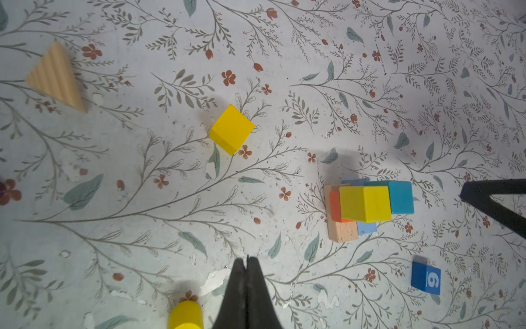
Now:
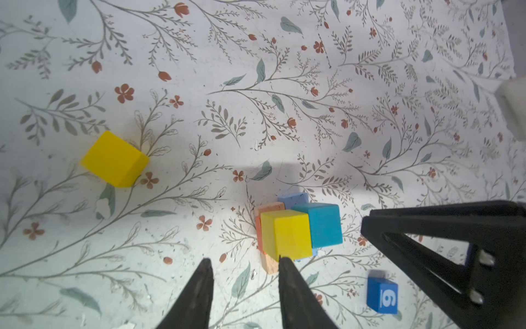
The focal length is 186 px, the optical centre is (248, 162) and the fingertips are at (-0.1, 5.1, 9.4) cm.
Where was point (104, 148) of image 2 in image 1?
[229, 118]
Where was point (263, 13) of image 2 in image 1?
[333, 22]
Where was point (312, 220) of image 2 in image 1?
[392, 191]
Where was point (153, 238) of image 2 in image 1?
[246, 200]
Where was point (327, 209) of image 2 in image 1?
[403, 184]
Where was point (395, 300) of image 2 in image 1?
[438, 282]
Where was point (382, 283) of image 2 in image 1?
[428, 266]
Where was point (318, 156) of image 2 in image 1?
[374, 150]
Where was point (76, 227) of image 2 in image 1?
[191, 182]
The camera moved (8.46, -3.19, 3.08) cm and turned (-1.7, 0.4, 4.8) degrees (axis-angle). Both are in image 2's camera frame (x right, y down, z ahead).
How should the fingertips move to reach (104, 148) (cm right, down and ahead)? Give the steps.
Match in image 1: (229, 118)
Lens distortion: small
With the camera's turn undone = (229, 118) rotated by (1.7, -0.4, -4.8) degrees = (224, 114)
Shift in x = 224 - 104 = 120 px
Pixels from centre = 224 - 248 = -24 px
Depth = (focal length × move right - pixels from centre × move ahead) / shift = (186 × 8.46 - (-24) × 3.08) / 120 = (1573.56 - (-73.92)) / 120 = 1647.48 / 120 = 13.7 cm
Right of the camera = (x - centre x) × depth / focal length = (104 - 248) × 13.7 / 186 = -10.6 cm
Down from the camera = (y - centre y) × depth / focal length = (148 - 162) × 13.7 / 186 = -1.0 cm
From the fingertips = (right, down, depth) - fingertips = (-10.6, -1.0, 13.7) - (-0.1, 5.1, 9.4) = (-10.5, -6.1, 4.3) cm
Between the fingers? no
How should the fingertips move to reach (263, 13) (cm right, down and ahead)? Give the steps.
Match in image 1: (333, 22)
Lens distortion: small
With the camera's turn undone = (333, 22) rotated by (1.7, -0.4, -4.8) degrees = (321, 7)
Shift in x = 321 - 263 = 58 px
Pixels from centre = 321 - 248 = 73 px
Depth = (focal length × move right - pixels from centre × move ahead) / shift = (186 × 8.46 - 73 × 3.08) / 58 = (1573.56 - 224.84) / 58 = 1348.72 / 58 = 23.3 cm
Right of the camera ≈ 1.9 cm
Down from the camera ≈ -17.6 cm
From the fingertips = (right, down, depth) - fingertips = (1.9, -17.6, 23.3) - (-0.1, 5.1, 9.4) = (2.0, -22.7, 13.9) cm
Between the fingers? no
